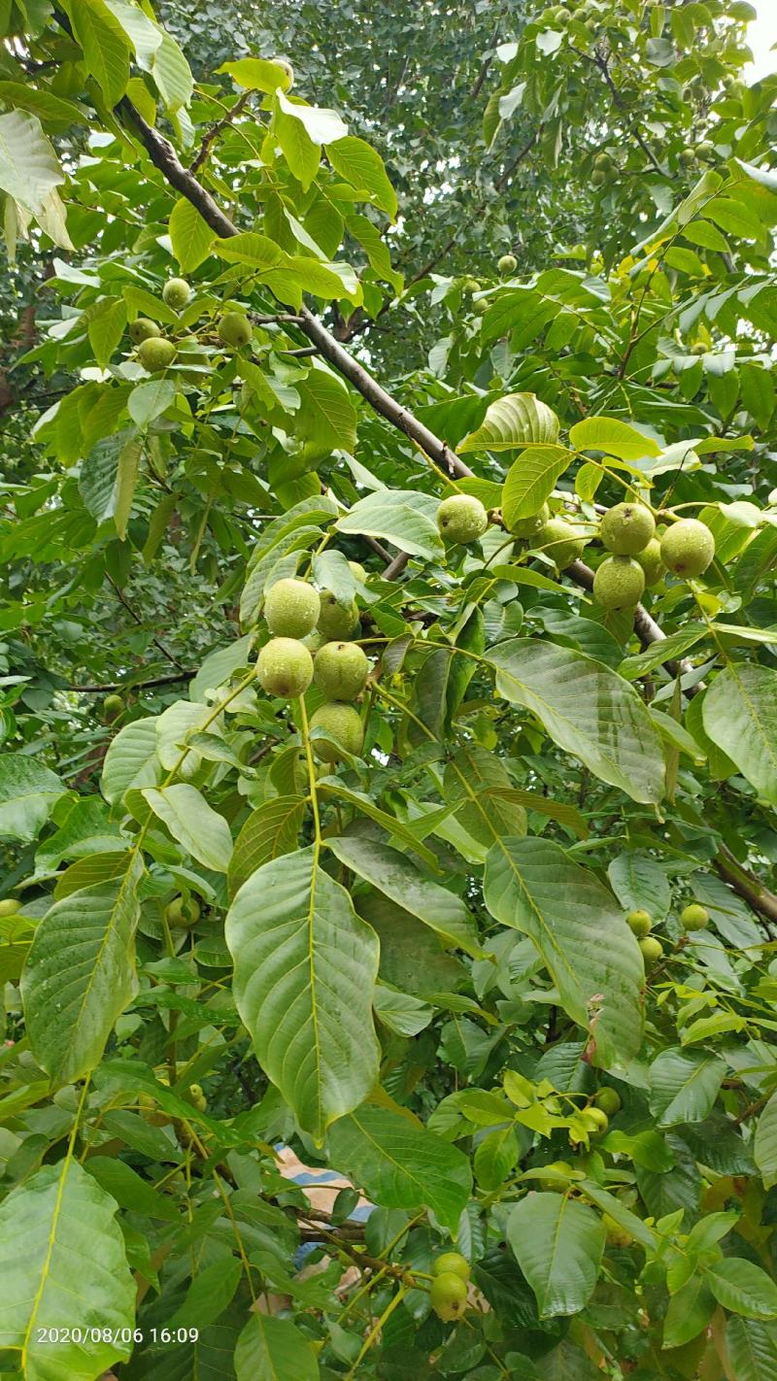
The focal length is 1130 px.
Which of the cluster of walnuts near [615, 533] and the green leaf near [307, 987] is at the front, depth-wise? green leaf
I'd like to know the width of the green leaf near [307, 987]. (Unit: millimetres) 82
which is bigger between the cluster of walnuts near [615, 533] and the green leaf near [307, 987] cluster of walnuts
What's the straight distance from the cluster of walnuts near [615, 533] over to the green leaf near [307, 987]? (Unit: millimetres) 407
